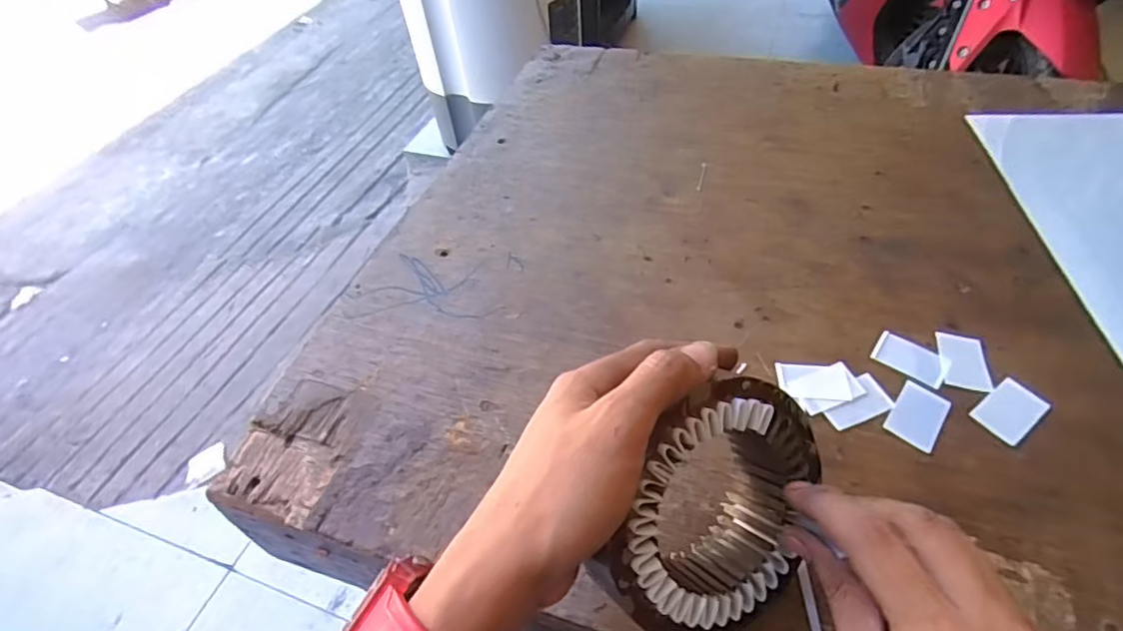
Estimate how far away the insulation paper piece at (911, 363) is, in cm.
39.9
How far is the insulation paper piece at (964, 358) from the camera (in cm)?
39.1
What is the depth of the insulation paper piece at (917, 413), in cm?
36.6
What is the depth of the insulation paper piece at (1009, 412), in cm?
36.4
